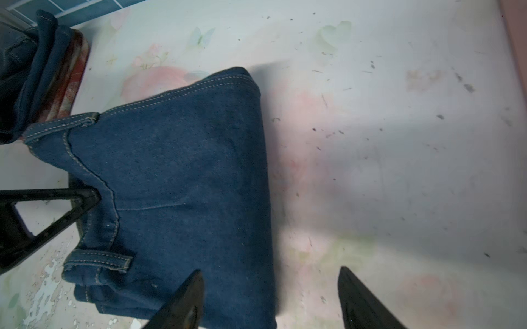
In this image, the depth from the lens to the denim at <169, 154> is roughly 17.4cm.
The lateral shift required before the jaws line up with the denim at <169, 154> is 9.0cm left.
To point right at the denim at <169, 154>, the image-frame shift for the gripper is up.
